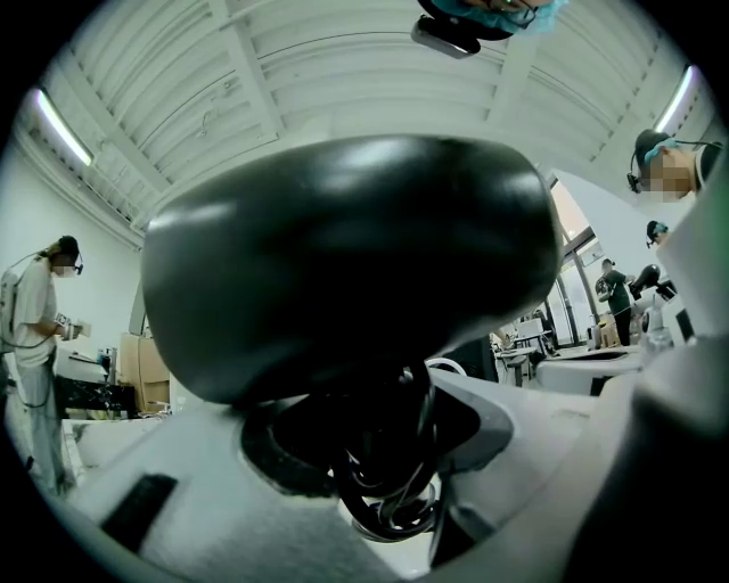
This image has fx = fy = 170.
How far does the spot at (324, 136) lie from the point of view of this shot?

91.8cm

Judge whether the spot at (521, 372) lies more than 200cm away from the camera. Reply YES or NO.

NO

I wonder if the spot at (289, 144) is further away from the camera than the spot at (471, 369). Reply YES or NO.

YES

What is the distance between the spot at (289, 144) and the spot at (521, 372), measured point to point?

225.1cm

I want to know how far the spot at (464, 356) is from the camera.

83.1cm

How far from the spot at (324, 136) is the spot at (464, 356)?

163.0cm

